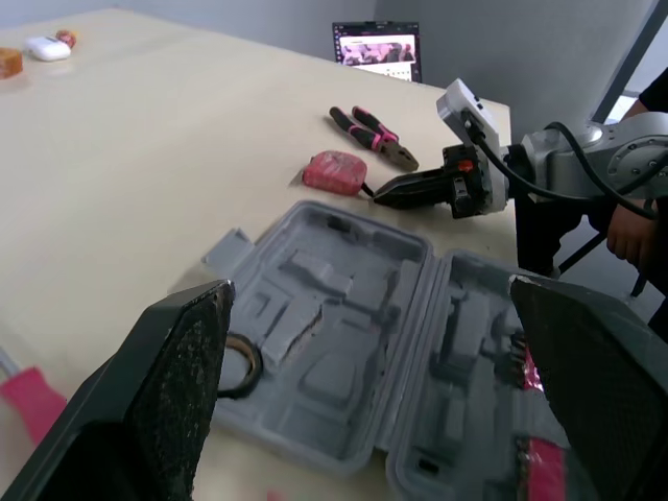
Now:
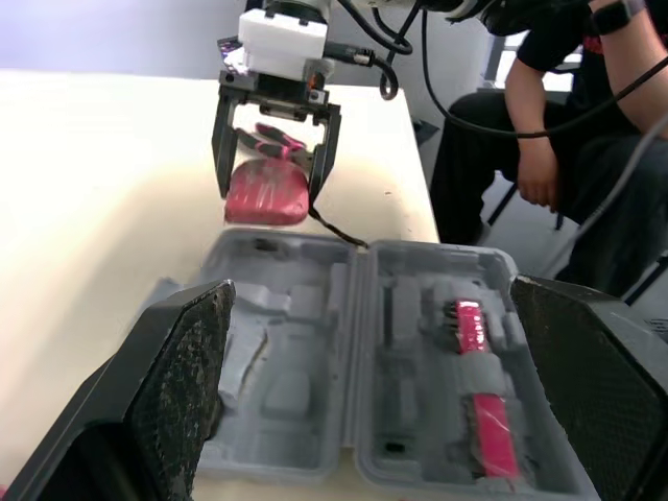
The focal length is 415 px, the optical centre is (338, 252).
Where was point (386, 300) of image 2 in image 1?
[452, 311]
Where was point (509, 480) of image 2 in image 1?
out of view
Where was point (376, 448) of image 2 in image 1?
[410, 460]
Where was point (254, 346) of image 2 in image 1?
[306, 319]
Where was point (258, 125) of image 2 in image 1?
[355, 109]
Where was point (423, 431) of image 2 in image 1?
[464, 458]
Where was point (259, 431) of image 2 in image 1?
[293, 405]
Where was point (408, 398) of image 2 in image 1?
[455, 418]
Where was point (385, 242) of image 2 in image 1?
[463, 252]
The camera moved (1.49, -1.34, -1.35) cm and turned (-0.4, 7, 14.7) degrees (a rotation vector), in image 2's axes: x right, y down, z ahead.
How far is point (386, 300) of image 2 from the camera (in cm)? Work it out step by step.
Same point in image 1: (452, 311)
Lens distortion: small
With the camera's turn undone = (452, 311) rotated by (0.4, -7, -14.7) degrees = (410, 283)
Shift in x = 410 - 386 = 24 px
Pixels from centre = 410 - 338 = 72 px
Depth = (focal length * move right - pixels from centre * move ahead) / shift = (415 * 1.49 - 72 * (-1.35)) / 24 = (618.35 - (-97.2)) / 24 = 715.55 / 24 = 29.8 cm
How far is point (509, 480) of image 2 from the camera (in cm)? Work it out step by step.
Same point in image 1: out of view, so can't triangulate
Estimated depth ≈ 20.4 cm
